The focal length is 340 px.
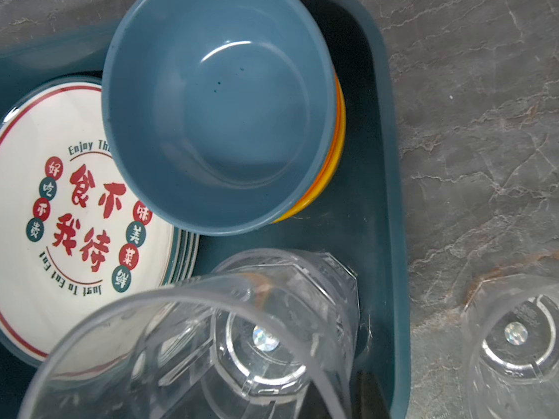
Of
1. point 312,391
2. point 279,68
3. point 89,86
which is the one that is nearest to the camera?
point 312,391

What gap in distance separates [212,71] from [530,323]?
243mm

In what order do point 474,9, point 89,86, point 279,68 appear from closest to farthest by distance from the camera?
point 279,68 → point 474,9 → point 89,86

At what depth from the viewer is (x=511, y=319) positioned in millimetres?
196

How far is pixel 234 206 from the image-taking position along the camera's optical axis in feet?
0.600

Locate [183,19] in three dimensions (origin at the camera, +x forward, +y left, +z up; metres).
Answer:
(0.179, 0.047, 0.090)

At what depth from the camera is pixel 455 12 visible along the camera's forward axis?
0.215 meters

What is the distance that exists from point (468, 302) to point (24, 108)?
0.359m

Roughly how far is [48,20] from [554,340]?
49.3 centimetres

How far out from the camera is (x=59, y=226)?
30.5 centimetres

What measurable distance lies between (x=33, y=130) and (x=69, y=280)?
0.116 metres

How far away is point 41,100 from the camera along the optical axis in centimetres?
29.6

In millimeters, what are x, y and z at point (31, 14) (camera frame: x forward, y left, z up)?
(371, 234, 178)

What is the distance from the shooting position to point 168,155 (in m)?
0.196

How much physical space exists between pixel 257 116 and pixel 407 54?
0.398ft

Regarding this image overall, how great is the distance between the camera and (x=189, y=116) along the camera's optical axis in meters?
0.202

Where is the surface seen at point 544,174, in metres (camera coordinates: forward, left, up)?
(0.191, -0.172, 0.021)

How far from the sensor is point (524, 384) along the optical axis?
0.633 feet

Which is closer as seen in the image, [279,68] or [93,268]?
[279,68]

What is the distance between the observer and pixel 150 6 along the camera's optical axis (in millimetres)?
172

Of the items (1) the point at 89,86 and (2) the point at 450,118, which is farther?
(1) the point at 89,86

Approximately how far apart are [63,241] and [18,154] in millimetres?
78

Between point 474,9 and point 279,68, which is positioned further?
point 474,9
